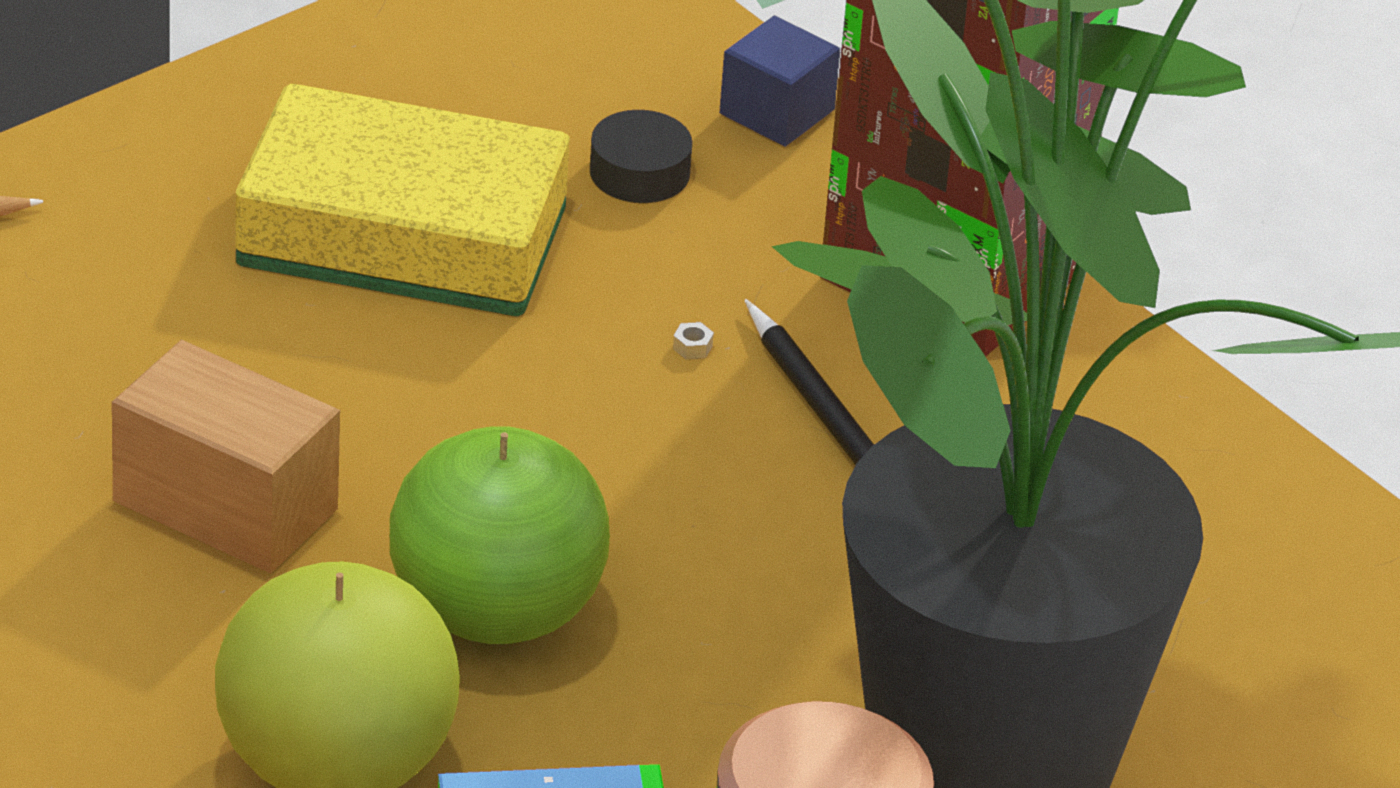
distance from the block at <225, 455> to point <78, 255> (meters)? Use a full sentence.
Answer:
Between the block at <225, 455> and point <78, 255>, the distance is 0.18 metres.
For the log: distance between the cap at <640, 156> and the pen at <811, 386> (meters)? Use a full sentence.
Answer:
A straight line from the cap at <640, 156> to the pen at <811, 386> would be 0.14 metres long.
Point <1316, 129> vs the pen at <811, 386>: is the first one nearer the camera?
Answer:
Nope
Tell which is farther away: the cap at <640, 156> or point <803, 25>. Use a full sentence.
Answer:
In terms of distance to the camera, between the cap at <640, 156> and point <803, 25> the larger belongs to point <803, 25>.
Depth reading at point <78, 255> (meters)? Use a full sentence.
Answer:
Point <78, 255> has a depth from the camera of 2.04 metres.
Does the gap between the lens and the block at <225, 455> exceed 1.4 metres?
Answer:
Yep
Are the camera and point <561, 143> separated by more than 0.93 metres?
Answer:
Yep
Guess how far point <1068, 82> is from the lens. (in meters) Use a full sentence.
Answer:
In camera coordinates, point <1068, 82> has a depth of 1.71 metres.
